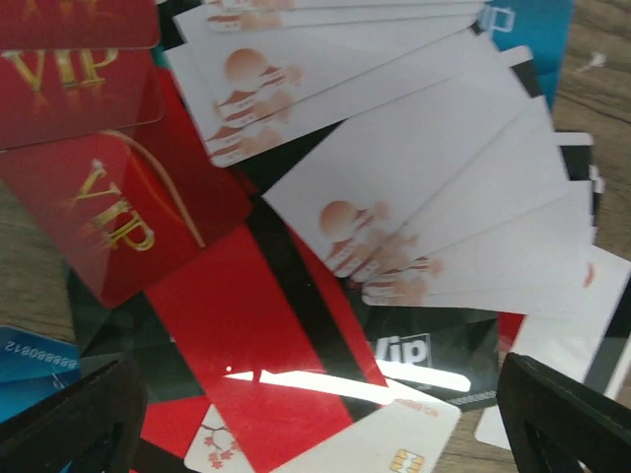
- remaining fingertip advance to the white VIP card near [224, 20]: 5.6 cm
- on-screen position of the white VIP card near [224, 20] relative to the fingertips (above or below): Above
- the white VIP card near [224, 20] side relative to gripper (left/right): Left
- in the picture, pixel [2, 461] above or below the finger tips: Below
